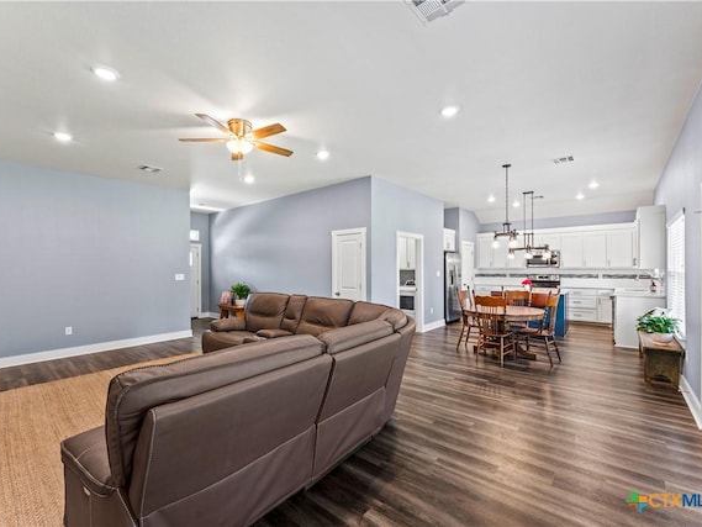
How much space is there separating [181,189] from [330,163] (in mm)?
3297

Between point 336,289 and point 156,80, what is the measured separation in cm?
416

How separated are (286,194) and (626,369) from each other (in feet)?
20.0

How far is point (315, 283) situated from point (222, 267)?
353cm

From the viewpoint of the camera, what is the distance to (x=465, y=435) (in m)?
2.76

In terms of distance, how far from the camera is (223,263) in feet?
28.7

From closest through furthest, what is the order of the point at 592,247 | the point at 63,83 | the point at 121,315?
1. the point at 63,83
2. the point at 121,315
3. the point at 592,247

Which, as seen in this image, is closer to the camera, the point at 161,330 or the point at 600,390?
the point at 600,390

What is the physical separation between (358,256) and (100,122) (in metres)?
3.85

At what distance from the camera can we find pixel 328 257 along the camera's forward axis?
20.6 ft

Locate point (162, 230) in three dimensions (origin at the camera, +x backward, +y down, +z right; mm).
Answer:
(-6248, -620, -3542)

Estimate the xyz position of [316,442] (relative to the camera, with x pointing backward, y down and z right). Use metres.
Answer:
(-2.01, 1.05, -0.21)

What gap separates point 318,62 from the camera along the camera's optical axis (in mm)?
2516

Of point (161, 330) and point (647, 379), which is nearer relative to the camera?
point (647, 379)

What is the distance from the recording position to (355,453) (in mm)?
2474

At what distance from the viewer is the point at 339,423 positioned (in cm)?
220

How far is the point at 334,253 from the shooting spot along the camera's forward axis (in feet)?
20.1

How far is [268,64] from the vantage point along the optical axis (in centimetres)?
253

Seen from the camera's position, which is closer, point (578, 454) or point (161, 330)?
point (578, 454)

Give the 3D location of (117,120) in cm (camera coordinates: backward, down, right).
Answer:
(-336, -145, -237)

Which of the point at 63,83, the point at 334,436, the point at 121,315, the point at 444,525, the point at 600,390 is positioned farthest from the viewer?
the point at 121,315

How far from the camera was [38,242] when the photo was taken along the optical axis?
481 centimetres

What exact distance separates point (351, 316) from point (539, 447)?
6.59ft
